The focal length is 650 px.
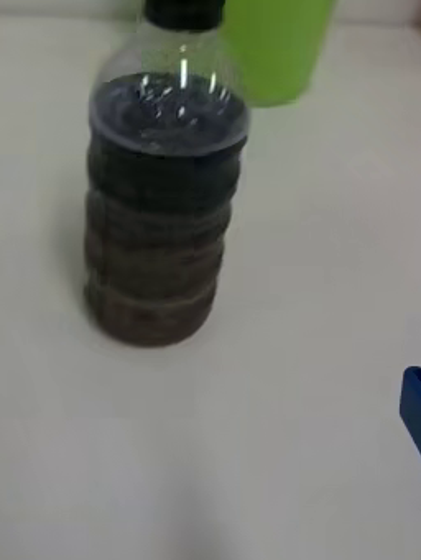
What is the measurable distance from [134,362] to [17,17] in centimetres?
41.8

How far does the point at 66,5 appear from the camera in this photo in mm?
582

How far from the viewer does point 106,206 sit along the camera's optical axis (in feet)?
0.88

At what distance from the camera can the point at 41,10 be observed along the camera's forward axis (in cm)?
57.9

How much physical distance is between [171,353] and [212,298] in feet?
0.12

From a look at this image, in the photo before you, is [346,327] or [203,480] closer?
[203,480]

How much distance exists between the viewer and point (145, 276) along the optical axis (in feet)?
0.94

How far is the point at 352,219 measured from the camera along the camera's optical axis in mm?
420

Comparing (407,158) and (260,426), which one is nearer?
(260,426)

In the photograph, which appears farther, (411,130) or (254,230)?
(411,130)

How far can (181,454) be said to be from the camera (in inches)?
11.07

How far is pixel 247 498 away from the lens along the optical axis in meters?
0.27

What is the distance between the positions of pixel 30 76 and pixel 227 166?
312 millimetres

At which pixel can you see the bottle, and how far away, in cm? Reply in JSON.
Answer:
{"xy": [165, 156], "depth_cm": 24.5}

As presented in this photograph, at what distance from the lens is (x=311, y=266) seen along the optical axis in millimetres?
380

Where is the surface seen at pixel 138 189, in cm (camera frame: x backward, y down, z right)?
(-25.5, -3.6, -2.9)

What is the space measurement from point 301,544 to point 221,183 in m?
0.14

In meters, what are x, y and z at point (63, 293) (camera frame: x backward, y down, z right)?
(-0.338, 0.007, -0.078)
